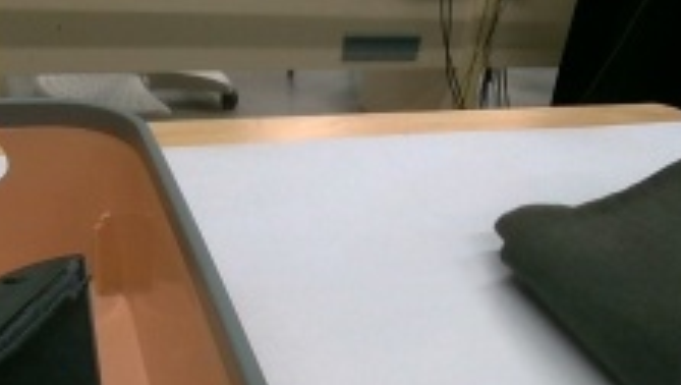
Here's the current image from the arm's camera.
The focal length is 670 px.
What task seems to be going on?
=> It looks like folded dark cloth is being moved into or out of a tray.
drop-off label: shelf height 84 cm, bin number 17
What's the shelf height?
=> The shelf height is 84 cm.
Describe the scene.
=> A white tabletop with a light wood edge holds an orange-brown tray with a grey rim on the left, with something dark inside it. A folded dark grey cloth lies on the right. Behind the table are hanging cables, a beige horizontal panel and part of a wheeled base on the floor.
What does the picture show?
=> The picture shows a white table with an orange-brown tray holding a dark item and a folded dark cloth beside it.
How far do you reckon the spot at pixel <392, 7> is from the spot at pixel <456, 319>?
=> Approx. 141.3 cm.
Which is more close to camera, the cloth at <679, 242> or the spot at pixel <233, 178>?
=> The cloth at <679, 242>.
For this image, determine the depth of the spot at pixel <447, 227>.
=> Approx. 40.3 cm.
